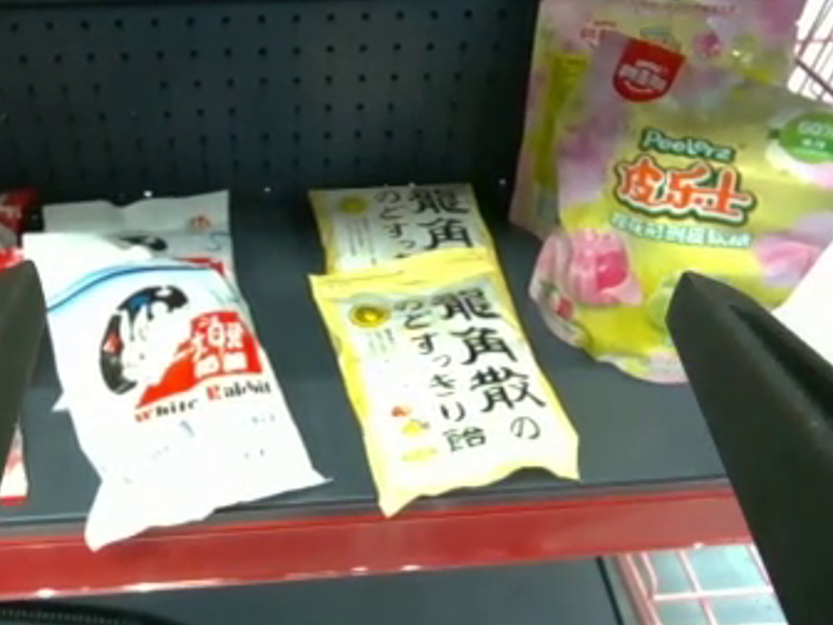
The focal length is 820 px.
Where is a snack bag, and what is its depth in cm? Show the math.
Position in the image: (447, 388)
Endpoints: (354, 406), (529, 350)
Span in pixels = √((529 − 354)² + (406 − 350)²) = 184 px
Actual span ≈ 11.9 cm
Distance = focal length × actual span / span in pixels = 820 × 11.9 / 184 = 53.0 cm
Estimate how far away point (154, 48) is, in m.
0.554
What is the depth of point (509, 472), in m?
0.464
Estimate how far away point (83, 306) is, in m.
0.485
